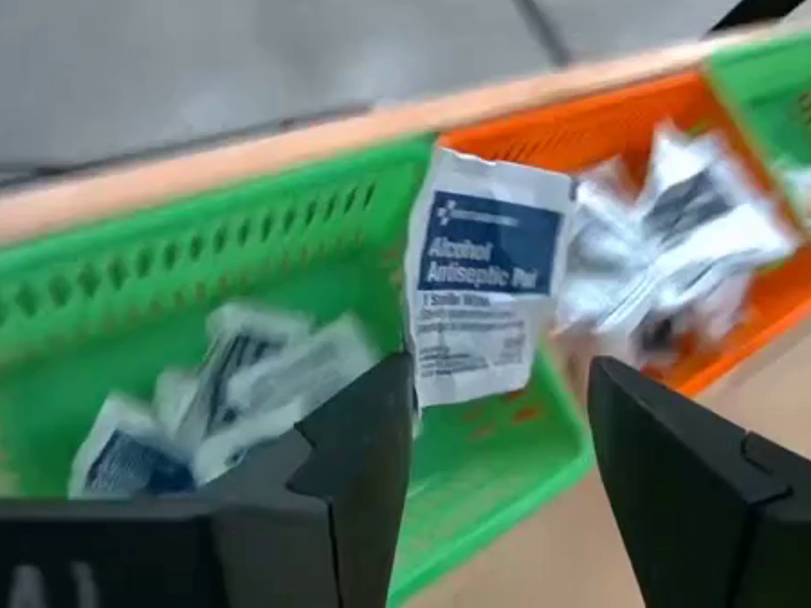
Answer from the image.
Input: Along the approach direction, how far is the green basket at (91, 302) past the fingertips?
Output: 4.4 centimetres.
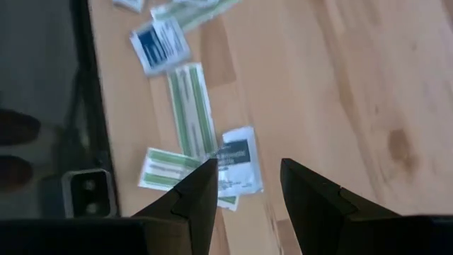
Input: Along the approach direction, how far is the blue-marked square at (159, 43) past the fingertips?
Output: 14.2 centimetres.
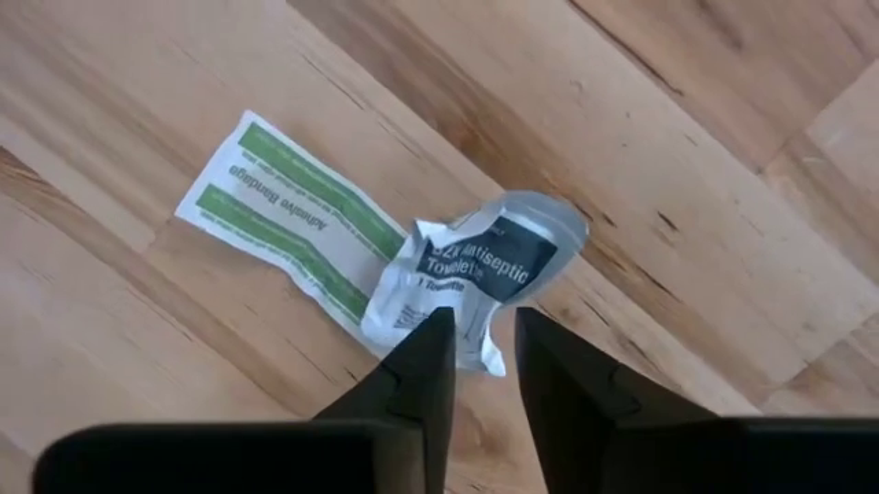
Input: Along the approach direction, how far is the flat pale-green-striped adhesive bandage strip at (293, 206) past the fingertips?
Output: 2.8 centimetres.
